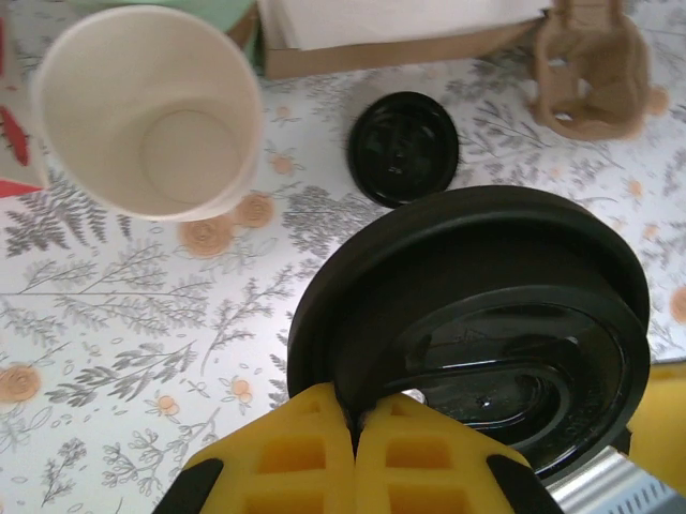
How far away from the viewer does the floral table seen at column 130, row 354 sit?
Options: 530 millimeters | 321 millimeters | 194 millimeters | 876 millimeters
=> 321 millimeters
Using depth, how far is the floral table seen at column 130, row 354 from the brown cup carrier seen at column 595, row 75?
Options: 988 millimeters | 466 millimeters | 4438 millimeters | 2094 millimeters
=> 466 millimeters
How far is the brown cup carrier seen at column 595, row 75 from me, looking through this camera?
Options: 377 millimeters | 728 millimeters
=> 377 millimeters
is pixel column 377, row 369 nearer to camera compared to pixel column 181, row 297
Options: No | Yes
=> Yes
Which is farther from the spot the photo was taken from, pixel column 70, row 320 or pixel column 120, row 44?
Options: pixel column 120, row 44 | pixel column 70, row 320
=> pixel column 70, row 320
